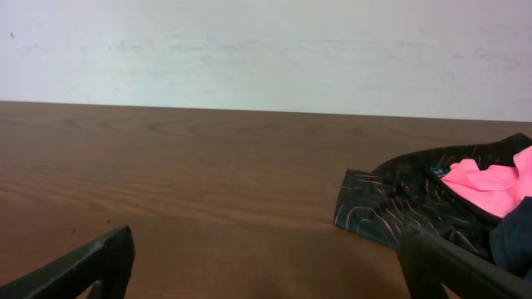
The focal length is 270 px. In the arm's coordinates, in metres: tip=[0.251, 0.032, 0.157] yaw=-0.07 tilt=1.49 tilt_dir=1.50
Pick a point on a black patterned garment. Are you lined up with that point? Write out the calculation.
Black patterned garment: pixel (407, 199)
Spot straight below the gripper: below the image
Error right in the image ≈ 0.177 m
Error up in the image ≈ 0.203 m
Image right, in the arm's axes = (cos(yaw), sin(yaw)) = (cos(-0.07), sin(-0.07)) = (0.998, -0.070)
Image up, in the arm's axes = (-sin(yaw), cos(yaw)) = (0.070, 0.998)
Move = error right · image right + error up · image up = 0.177 · (0.998, -0.070) + 0.203 · (0.070, 0.998) = (0.191, 0.190) m
Goal = tip + move = (0.251, 0.032) + (0.191, 0.190) = (0.442, 0.222) m
Distance to move = √(0.191² + 0.190²) = 0.269 m
Lined up (within 0.02 m)? 0.269 ≥ 0.02, so no
